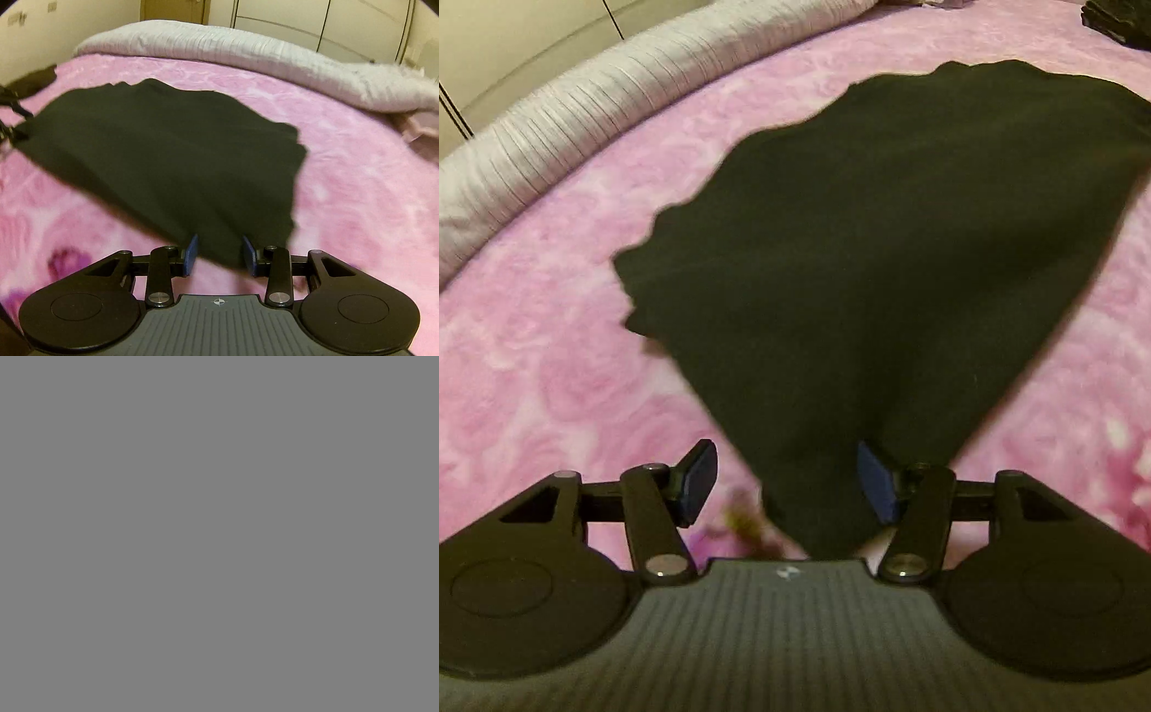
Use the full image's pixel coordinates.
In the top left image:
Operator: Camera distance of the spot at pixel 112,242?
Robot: 14.2 centimetres
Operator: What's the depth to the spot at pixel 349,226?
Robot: 18.2 centimetres
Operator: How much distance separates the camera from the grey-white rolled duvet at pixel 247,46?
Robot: 50.0 centimetres
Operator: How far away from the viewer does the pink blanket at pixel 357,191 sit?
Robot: 22.4 centimetres
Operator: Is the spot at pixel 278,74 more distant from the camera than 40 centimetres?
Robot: Yep
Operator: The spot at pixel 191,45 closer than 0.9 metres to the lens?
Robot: Yep
